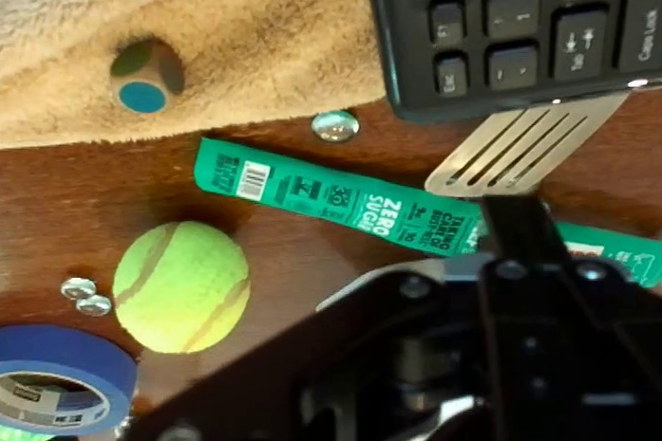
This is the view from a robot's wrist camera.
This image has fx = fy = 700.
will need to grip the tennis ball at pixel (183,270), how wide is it 6.1 cm.
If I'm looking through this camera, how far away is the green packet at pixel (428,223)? 32.3 cm.
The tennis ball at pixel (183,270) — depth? 31.3 cm.
